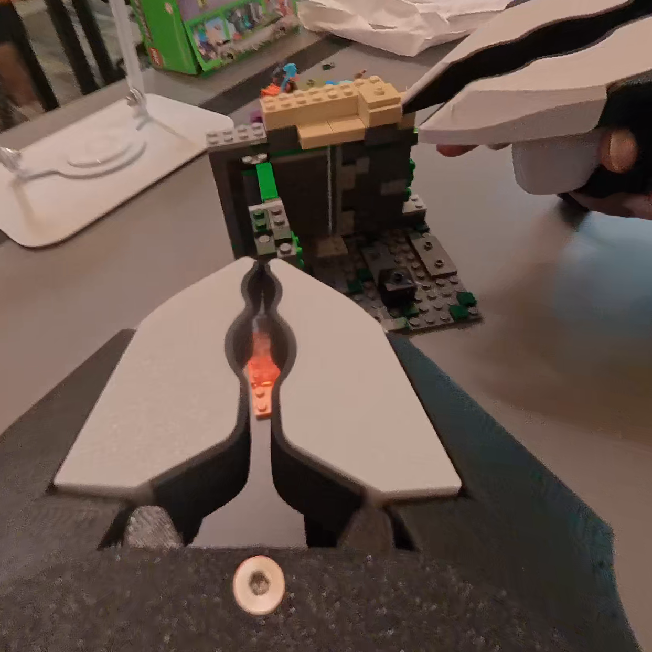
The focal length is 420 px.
- the small orange plate at (262, 384) distance to camera: 21.5 cm.
- range to the crumpled white bag at (395, 8): 47.2 cm.
- the surface at (328, 221) camera range: 26.6 cm.
- the half-built lego model at (330, 193) distance to camera: 25.0 cm.
